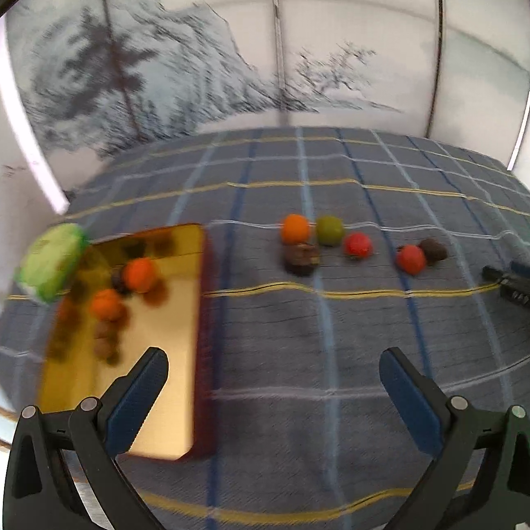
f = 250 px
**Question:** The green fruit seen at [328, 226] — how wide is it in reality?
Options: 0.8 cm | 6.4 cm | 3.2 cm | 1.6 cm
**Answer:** 3.2 cm

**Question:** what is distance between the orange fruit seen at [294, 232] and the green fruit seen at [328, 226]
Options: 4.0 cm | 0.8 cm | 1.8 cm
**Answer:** 4.0 cm

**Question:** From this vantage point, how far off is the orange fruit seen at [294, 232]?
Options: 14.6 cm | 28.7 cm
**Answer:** 28.7 cm

